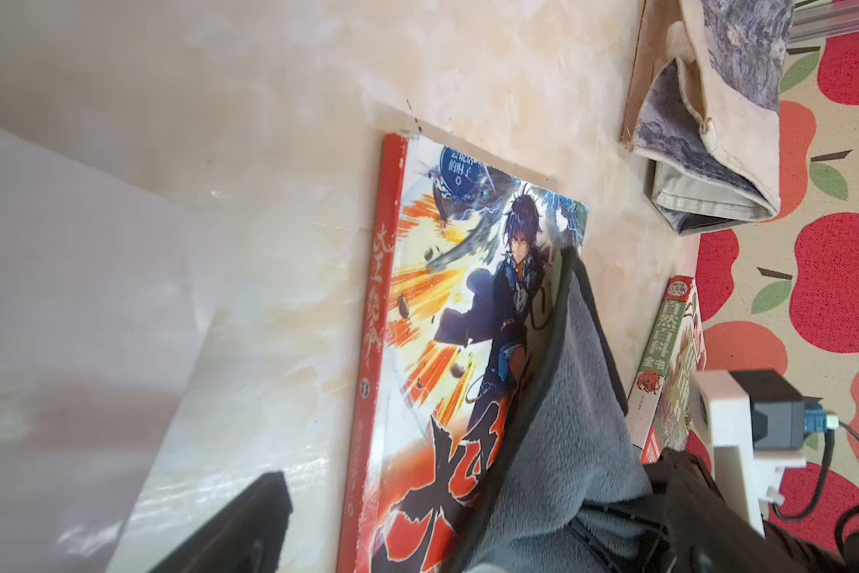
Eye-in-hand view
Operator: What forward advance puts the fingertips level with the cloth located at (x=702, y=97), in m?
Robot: around 0.260 m
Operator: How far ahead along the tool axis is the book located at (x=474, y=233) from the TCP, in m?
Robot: around 0.113 m
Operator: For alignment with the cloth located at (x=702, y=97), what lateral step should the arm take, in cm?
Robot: 17.4 cm right
